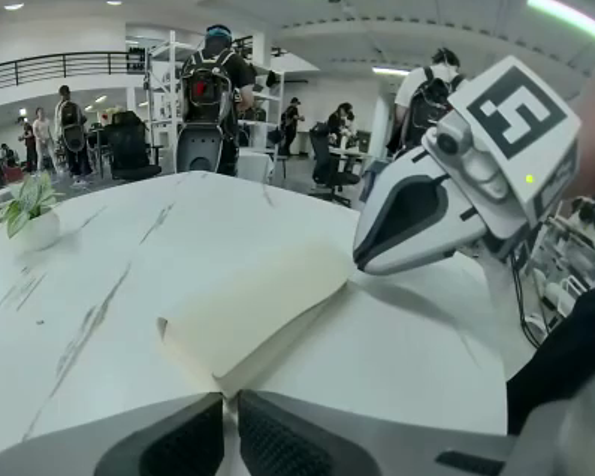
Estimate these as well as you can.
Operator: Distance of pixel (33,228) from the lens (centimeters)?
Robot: 14.7 centimeters.
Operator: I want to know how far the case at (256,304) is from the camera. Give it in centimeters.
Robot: 14.9 centimeters.
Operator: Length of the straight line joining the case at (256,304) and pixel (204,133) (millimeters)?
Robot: 1302 millimeters.
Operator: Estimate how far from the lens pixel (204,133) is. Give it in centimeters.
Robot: 117.7 centimeters.
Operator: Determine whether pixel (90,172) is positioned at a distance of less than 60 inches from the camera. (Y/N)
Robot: N.
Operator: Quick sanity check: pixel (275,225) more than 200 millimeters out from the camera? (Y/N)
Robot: Y.
